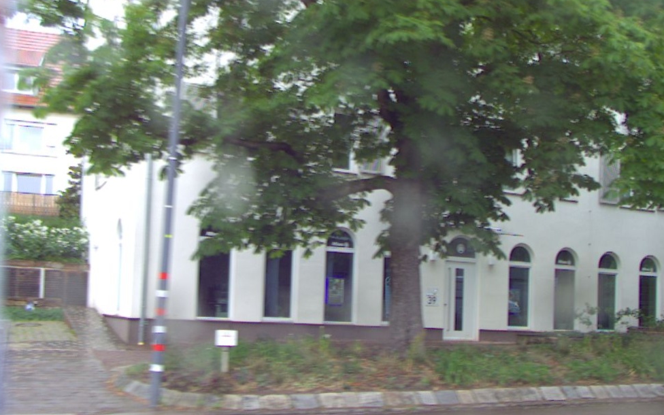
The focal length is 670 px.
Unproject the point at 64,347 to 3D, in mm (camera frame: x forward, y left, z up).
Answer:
(12661, 5335, -2658)

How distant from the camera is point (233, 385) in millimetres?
8380

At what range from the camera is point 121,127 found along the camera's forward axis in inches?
382

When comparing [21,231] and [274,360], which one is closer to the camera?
[274,360]

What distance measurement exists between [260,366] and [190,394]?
4.91 feet

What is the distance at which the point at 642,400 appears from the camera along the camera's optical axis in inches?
416

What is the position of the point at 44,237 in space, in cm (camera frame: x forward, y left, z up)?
(2141, 959, -91)

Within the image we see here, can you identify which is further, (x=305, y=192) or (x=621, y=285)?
(x=621, y=285)

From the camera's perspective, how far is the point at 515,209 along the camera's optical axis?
2065 centimetres

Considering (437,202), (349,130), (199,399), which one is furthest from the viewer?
(437,202)

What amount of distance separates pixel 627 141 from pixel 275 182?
5.63 metres

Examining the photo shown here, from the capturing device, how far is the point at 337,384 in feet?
29.0

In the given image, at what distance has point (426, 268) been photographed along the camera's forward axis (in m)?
18.9

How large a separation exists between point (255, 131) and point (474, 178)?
4221mm

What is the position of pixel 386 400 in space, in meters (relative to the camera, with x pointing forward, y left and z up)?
(8.75, -0.71, -2.43)

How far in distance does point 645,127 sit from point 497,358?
411 centimetres

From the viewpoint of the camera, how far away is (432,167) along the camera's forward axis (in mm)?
12069

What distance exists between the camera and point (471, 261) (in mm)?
19776

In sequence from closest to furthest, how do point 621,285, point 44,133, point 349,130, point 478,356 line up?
1. point 478,356
2. point 349,130
3. point 621,285
4. point 44,133

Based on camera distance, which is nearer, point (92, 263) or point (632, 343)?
point (632, 343)

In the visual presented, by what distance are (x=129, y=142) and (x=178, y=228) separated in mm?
6396

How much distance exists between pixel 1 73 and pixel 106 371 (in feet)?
26.3

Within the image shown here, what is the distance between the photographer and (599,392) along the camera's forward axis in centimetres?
993
